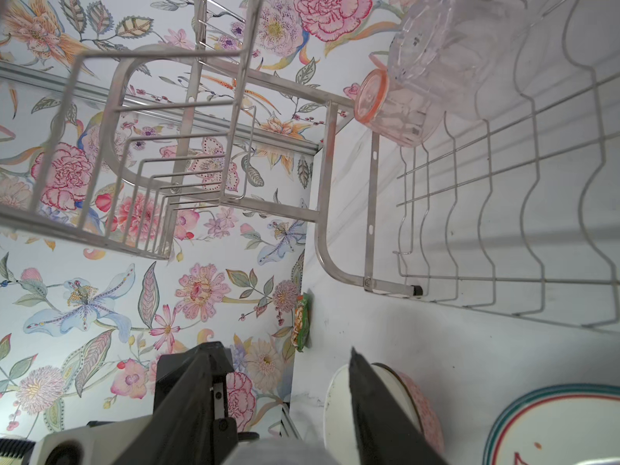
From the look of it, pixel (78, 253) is 60.8 centimeters from the camera.
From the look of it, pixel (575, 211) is 23.7 centimeters from the camera.
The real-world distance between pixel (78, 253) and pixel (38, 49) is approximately 46.6 centimeters.
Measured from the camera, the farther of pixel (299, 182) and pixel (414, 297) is pixel (299, 182).
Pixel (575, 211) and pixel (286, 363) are 74.0 centimeters apart.
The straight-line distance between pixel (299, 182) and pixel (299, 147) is 10.7 centimeters.
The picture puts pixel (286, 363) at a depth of 80.0 centimeters.
